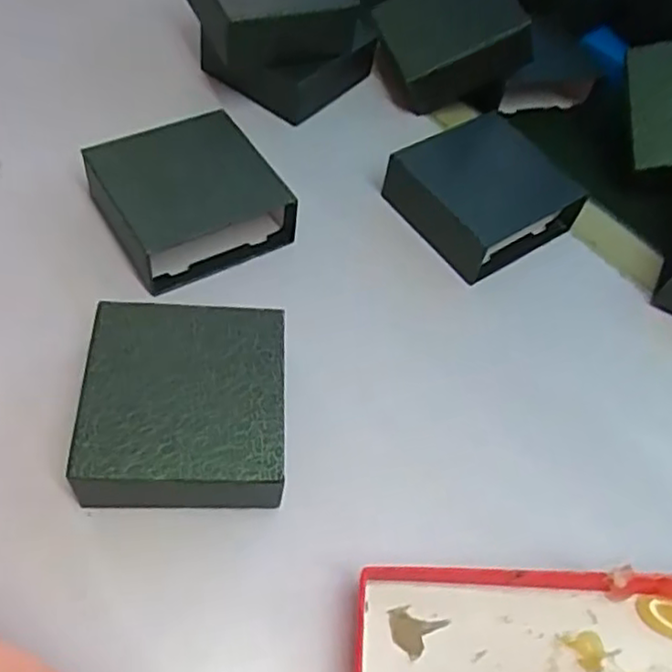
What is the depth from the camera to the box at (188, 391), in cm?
32.4
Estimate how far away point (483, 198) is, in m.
0.42
